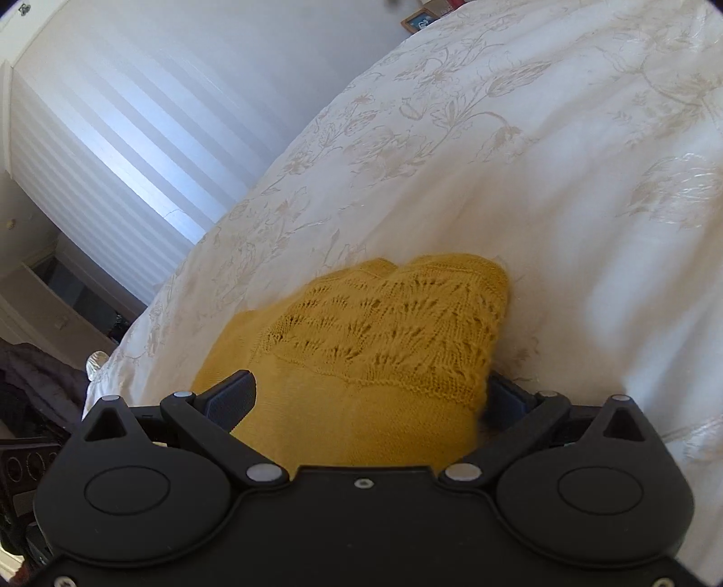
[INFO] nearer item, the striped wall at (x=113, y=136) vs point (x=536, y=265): point (x=536, y=265)
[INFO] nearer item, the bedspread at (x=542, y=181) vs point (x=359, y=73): bedspread at (x=542, y=181)
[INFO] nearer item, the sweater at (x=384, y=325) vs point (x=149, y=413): point (x=149, y=413)
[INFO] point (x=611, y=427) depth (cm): 6.6
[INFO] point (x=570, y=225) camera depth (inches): 5.2
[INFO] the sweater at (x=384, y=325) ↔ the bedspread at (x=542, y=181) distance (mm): 118
